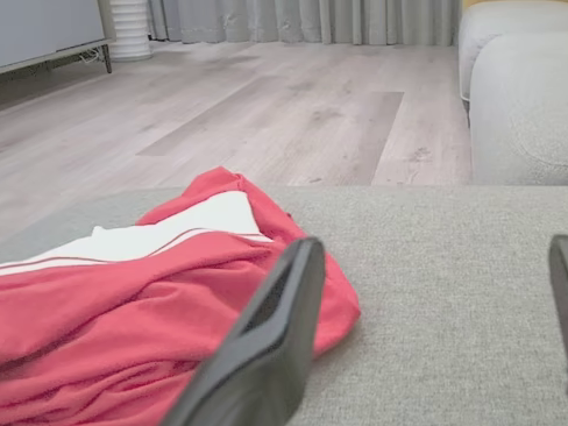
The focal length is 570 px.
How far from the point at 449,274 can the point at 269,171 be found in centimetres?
130.6

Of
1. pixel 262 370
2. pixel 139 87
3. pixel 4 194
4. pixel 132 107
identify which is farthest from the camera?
pixel 139 87

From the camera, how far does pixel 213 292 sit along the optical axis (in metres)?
0.265

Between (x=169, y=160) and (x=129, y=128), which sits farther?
(x=129, y=128)

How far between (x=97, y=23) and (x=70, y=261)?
2875mm

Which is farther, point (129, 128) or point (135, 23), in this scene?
point (135, 23)

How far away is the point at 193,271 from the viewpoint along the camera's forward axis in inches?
10.45

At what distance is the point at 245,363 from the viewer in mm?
77

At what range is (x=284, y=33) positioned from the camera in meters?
3.808

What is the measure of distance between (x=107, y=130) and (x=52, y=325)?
76.42 inches

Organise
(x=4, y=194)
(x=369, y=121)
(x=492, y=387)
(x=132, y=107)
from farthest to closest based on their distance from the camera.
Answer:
(x=132, y=107), (x=369, y=121), (x=4, y=194), (x=492, y=387)

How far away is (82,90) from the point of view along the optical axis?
270.5 centimetres

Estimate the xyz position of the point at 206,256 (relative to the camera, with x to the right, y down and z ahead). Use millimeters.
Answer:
(-33, 20, 274)

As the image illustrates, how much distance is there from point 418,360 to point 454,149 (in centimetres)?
151.4

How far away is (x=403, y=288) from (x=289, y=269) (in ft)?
0.769

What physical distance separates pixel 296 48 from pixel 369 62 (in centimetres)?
66.4

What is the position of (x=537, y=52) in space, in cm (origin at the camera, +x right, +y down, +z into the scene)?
(52.6, -34.2, 111.8)

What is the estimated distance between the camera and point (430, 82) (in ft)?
8.437

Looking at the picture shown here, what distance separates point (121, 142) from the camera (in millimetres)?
1966

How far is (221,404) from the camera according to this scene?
0.072 meters

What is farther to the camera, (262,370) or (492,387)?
(492,387)

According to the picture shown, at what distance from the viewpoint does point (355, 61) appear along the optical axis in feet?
10.103

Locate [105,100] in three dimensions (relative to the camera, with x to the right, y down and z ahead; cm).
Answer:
(-68.2, -44.6, 248.5)
